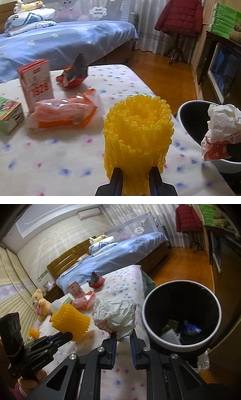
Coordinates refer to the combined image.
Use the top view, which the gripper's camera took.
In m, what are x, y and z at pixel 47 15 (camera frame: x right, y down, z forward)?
(-0.845, -0.994, 1.508)

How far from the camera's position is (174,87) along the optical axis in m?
1.484

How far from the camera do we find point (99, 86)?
1.087 ft

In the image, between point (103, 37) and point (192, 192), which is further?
point (103, 37)

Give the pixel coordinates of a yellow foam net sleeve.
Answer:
(137, 133)

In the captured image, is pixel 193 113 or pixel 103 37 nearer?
pixel 193 113

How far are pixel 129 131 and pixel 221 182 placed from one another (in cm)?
16.1

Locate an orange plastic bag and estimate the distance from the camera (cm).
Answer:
(65, 113), 20.4 cm

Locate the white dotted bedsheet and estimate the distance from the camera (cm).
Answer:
[32, 187], 13.6 cm

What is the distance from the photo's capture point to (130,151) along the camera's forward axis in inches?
3.51

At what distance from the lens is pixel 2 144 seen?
185 millimetres

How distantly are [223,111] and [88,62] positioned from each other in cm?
91.6

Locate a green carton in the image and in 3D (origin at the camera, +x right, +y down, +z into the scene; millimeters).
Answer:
(5, 114), at (-182, 14, 199)

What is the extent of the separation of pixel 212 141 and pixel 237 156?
0.034m

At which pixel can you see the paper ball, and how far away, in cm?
[227, 131], 12.6 cm

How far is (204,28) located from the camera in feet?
5.165

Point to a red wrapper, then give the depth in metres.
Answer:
(75,73), 0.288 metres

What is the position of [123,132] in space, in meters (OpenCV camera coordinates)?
(0.001, 0.021, 0.097)

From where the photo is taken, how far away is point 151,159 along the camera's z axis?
9.4 centimetres

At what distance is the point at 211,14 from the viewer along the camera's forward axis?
50.55 inches

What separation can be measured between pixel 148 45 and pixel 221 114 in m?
2.567

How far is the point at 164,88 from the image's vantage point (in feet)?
4.757

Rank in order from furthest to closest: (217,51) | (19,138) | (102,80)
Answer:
(217,51), (102,80), (19,138)
